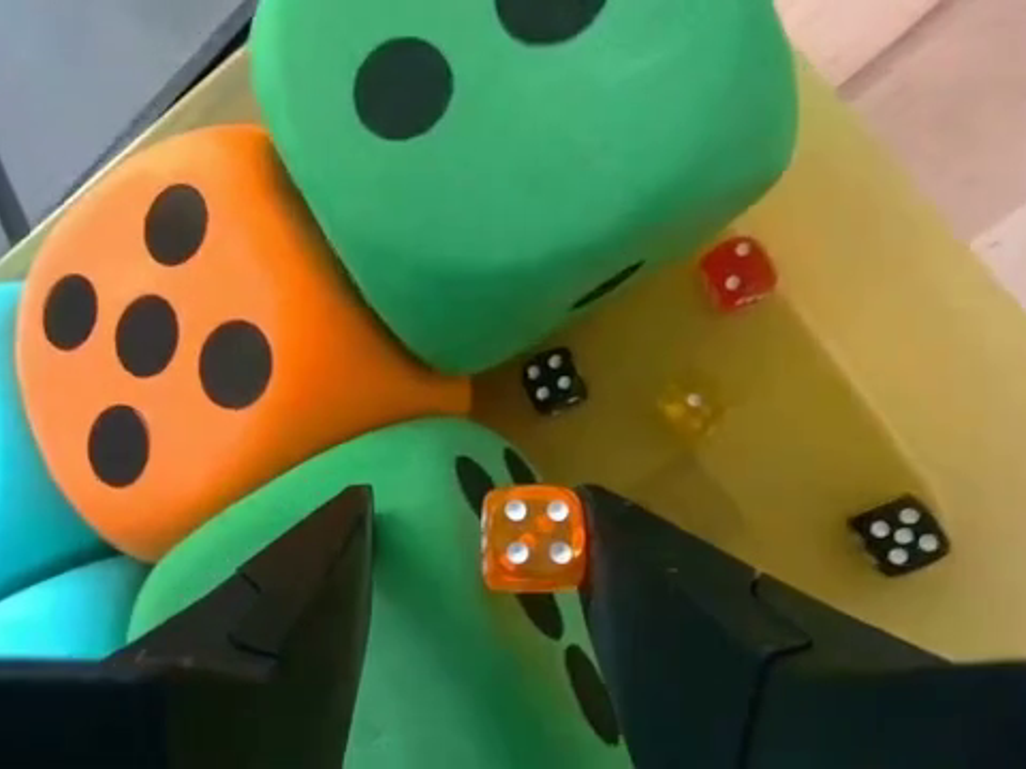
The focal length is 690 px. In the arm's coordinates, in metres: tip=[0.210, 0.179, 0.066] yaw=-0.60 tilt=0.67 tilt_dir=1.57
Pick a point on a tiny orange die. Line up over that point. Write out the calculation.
Tiny orange die: at (535, 537)
Where the gripper would land: (476, 510)
Error right in the picture ≈ 0.011 m
Error up in the picture ≈ -0.004 m
Picture right, in the arm's axes = (cos(yaw), sin(yaw)) = (cos(-0.60), sin(-0.60)) = (0.825, -0.565)
Picture up, in the arm's axes = (-sin(yaw), cos(yaw)) = (0.565, 0.825)
Move = error right × picture right + error up × picture up = 0.011 × (0.825, -0.565) + (-0.004) × (0.565, 0.825) = (0.007, -0.010) m
Goal = tip + move = (0.210, 0.179) + (0.007, -0.010) = (0.217, 0.169) m
Length of the move = √(0.007² + (-0.010)²) = 0.012 m
Lined up to begin with (within 0.02 m)? 0.012 < 0.02, so yes
